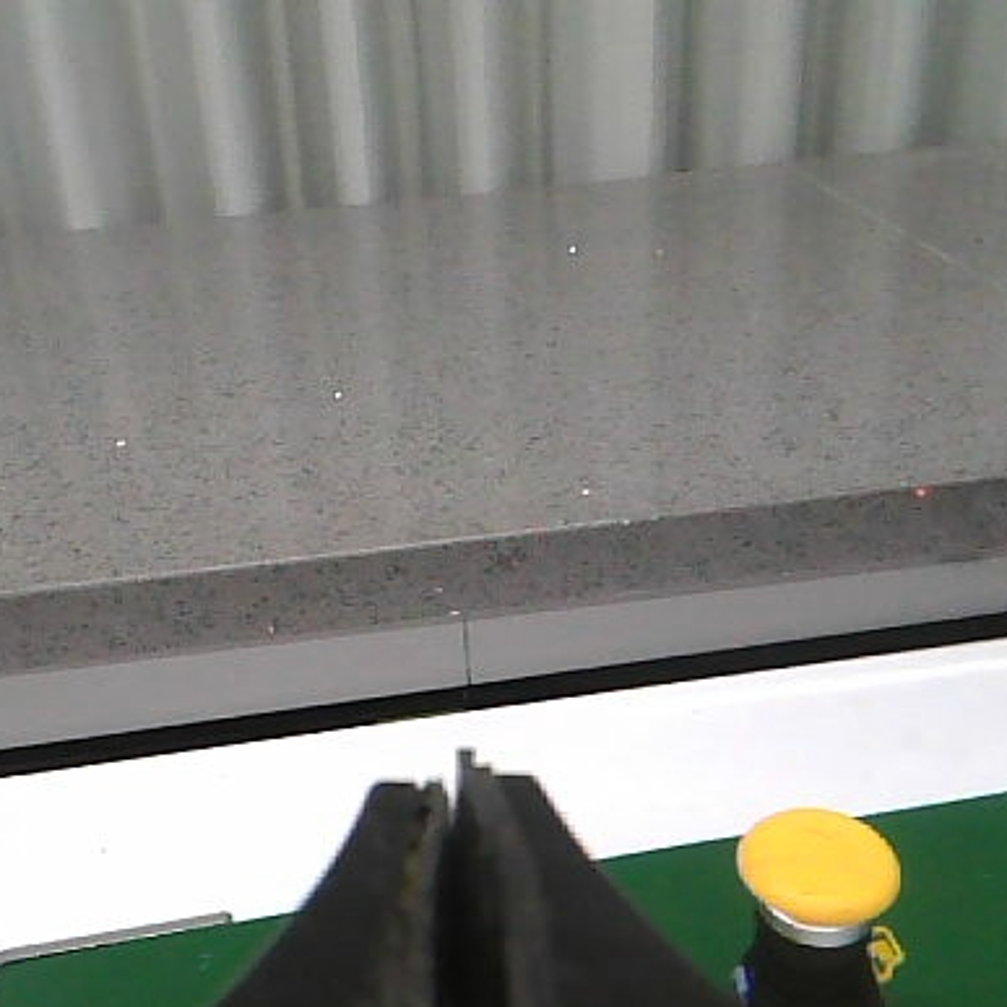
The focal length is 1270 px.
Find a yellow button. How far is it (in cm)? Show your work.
Location: (815, 865)
Endpoints: (740, 867), (899, 867)
Apparent size = 899 − 740 = 159 px
Actual size ≈ 3.7 cm
Depth = focal length × actual size ÷ apparent size = 1270 × 3.7 ÷ 159 = 29.6 cm
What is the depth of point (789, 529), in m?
0.589
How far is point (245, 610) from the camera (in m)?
0.575
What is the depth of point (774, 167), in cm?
114.3
